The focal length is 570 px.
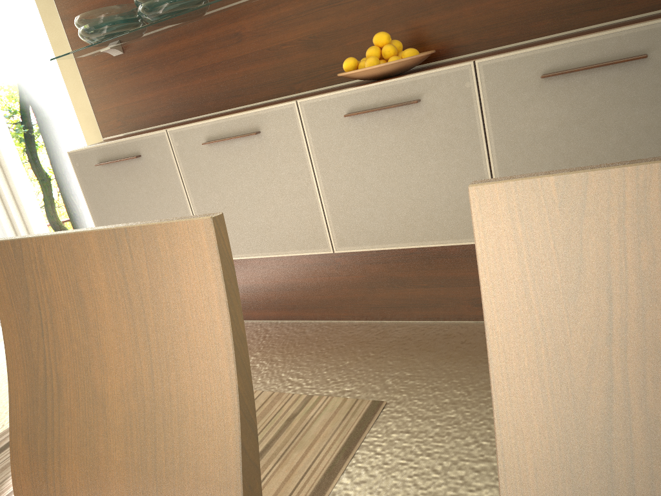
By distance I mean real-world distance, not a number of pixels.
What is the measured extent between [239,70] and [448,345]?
4.67ft

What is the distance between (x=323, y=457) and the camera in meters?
1.77

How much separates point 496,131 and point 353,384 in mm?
1038

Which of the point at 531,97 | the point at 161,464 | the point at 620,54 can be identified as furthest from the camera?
the point at 531,97

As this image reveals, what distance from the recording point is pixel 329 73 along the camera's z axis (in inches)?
88.4

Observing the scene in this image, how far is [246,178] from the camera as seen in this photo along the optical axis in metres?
2.19

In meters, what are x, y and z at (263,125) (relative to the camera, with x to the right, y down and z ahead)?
(-0.24, -0.44, 2.06)

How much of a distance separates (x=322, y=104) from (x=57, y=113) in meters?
2.01

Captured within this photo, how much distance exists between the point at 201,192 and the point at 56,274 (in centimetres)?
172

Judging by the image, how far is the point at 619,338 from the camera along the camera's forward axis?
37 cm

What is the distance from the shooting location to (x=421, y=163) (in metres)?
1.85

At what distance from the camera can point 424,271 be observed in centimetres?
238

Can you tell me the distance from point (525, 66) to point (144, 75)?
5.82 ft

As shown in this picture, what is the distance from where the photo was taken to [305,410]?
2035 mm

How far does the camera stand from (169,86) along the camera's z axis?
261cm

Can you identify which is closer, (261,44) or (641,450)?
(641,450)

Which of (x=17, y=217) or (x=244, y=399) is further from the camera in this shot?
(x=17, y=217)

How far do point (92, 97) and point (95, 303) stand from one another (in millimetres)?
2570

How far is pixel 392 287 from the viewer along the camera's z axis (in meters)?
2.48

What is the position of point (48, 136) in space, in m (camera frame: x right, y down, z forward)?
(-1.64, -0.65, 3.33)

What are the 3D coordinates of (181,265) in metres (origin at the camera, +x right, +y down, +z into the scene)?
(-0.14, 0.02, 0.53)

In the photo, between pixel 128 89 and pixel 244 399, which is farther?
pixel 128 89

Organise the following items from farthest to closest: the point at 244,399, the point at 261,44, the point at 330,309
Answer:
the point at 330,309 > the point at 261,44 > the point at 244,399
